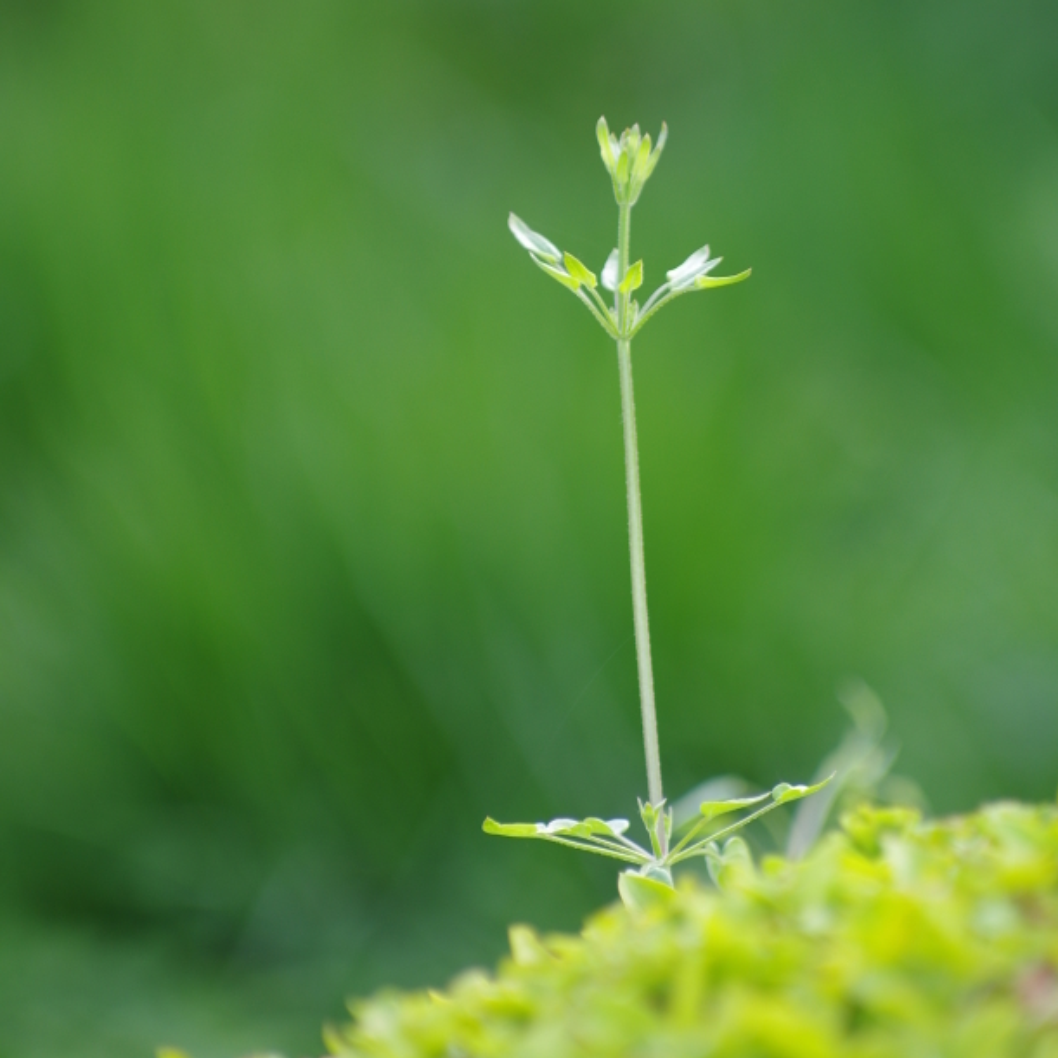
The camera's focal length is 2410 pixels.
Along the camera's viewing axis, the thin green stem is 31.1 centimetres out.
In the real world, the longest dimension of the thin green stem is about 8.4 centimetres.
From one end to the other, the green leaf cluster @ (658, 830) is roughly 4.5 centimetres.
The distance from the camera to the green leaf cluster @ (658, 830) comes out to 31.9 centimetres.
